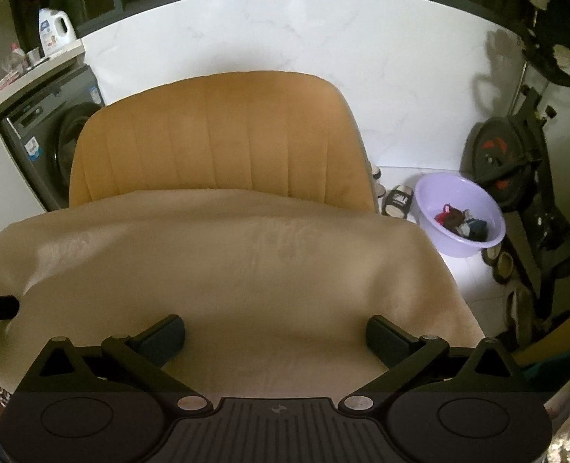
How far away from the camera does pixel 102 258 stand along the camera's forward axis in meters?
0.148

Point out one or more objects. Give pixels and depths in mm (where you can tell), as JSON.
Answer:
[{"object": "tan chair", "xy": [221, 133]}, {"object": "beige garment", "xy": [221, 269], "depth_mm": 142}]

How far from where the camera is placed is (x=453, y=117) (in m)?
1.086

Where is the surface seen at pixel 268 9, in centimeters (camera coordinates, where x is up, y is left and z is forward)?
(78.2, 4.9, 77.2)

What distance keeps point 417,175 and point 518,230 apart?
0.611m

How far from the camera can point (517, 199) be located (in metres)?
0.978

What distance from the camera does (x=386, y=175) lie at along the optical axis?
55.52 inches

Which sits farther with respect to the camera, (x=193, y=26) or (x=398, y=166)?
(x=398, y=166)

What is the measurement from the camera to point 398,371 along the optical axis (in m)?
0.066

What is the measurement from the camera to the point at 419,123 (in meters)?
1.127

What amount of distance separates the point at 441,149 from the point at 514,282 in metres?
0.724

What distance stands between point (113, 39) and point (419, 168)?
153.3 centimetres

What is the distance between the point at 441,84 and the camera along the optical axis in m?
0.969

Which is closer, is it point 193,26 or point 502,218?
point 193,26

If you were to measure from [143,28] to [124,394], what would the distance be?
1174 millimetres

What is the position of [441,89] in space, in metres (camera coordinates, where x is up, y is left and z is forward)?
(0.625, -0.680, 0.988)

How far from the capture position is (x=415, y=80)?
3.193ft

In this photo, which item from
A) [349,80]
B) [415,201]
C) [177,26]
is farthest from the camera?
[415,201]
